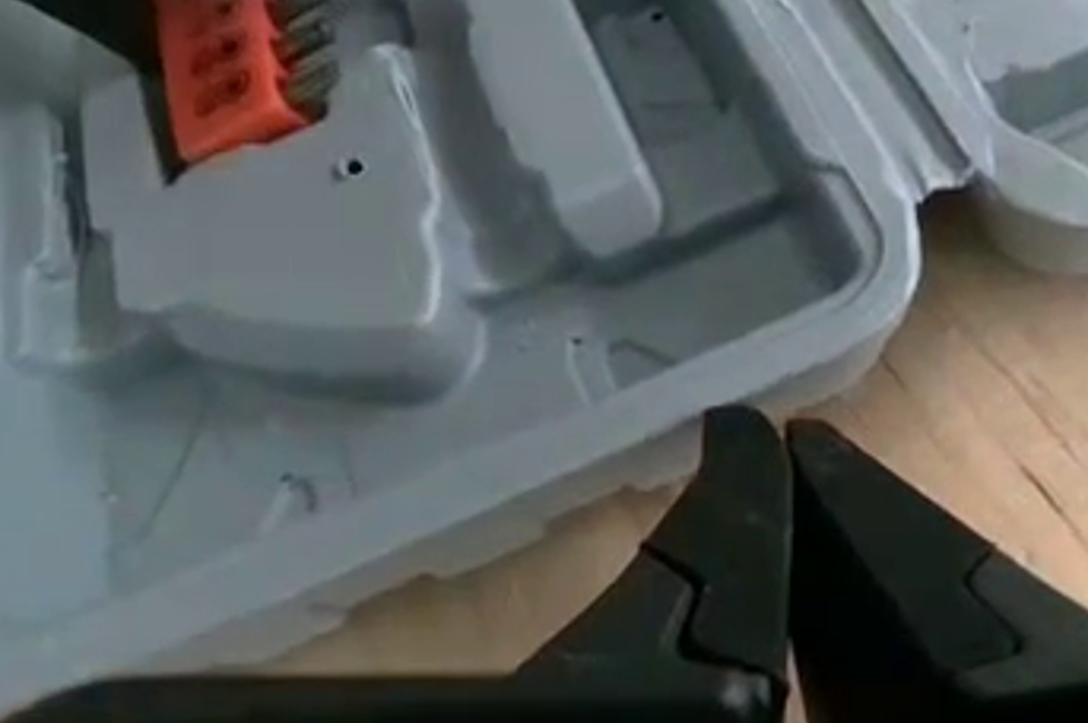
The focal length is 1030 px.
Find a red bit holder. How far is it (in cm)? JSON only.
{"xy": [245, 42], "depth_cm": 15.0}
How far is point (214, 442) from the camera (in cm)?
13.9
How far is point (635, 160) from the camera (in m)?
0.14
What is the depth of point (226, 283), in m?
0.14
